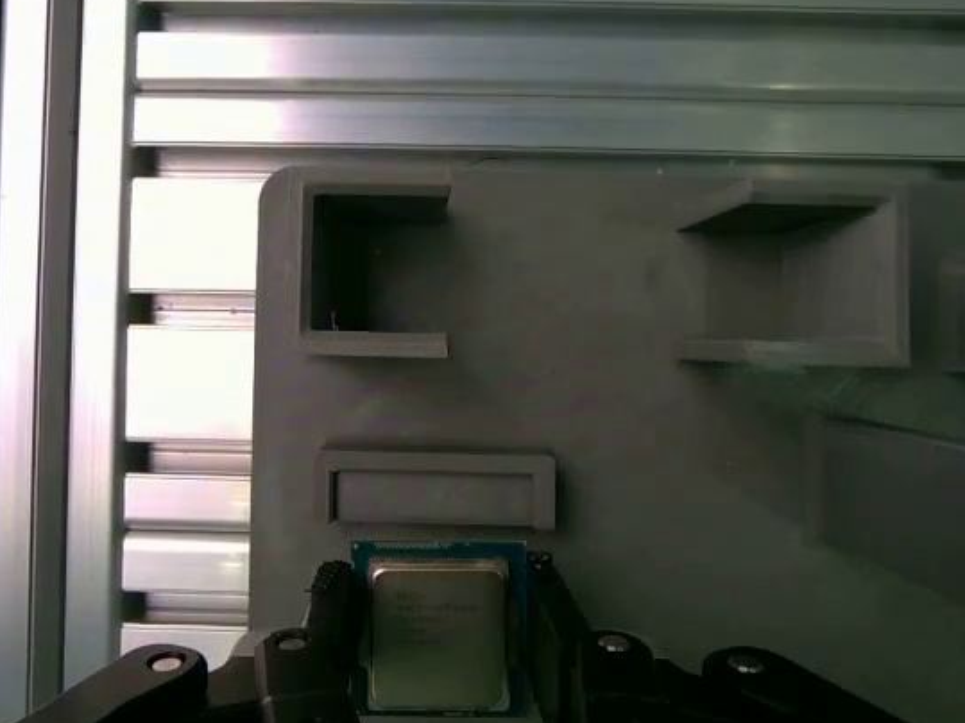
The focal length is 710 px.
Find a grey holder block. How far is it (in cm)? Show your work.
Pixel: (804, 258)
Edges: (706, 273), (908, 273)
Size in pixels = 908 - 706 = 202 px
True size ≈ 4.6 cm
Depth = focal length · true size / size in pixels = 710 · 4.6 / 202 = 16.2 cm
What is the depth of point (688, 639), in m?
0.178
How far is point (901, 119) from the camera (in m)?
0.187
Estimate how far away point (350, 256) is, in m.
0.181
